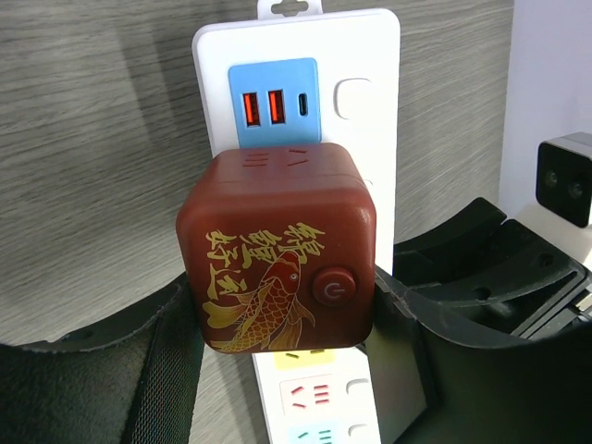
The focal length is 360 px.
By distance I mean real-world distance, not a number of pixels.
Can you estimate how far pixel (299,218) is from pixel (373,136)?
About 7 cm.
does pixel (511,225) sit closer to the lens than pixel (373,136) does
No.
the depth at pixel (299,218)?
About 10 cm.
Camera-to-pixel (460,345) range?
About 6 cm.
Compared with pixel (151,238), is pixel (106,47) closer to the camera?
Yes.
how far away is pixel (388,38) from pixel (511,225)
About 14 cm.
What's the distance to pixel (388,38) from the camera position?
About 13 cm.
